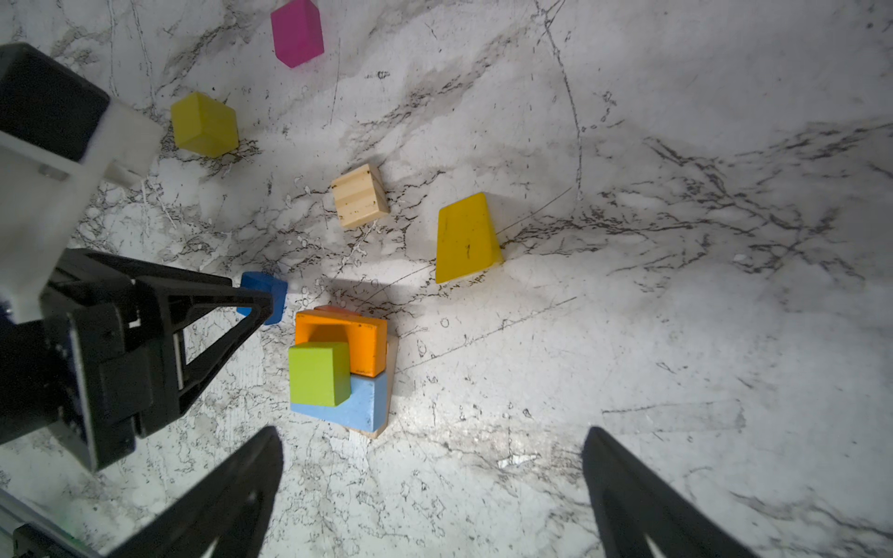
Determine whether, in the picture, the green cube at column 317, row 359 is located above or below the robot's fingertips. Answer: Above.
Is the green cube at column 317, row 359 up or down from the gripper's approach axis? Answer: Down.
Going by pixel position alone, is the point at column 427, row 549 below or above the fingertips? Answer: Below.
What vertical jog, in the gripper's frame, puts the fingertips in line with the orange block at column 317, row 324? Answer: Down by 2.6 centimetres.
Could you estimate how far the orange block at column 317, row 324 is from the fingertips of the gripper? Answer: About 11.9 centimetres.
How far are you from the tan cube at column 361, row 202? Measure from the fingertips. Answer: About 14.0 centimetres.
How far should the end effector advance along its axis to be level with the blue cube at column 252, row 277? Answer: About 13.8 centimetres.
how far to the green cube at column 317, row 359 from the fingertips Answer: About 9.8 centimetres.
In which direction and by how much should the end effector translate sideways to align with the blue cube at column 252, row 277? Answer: Left by 12.8 centimetres.
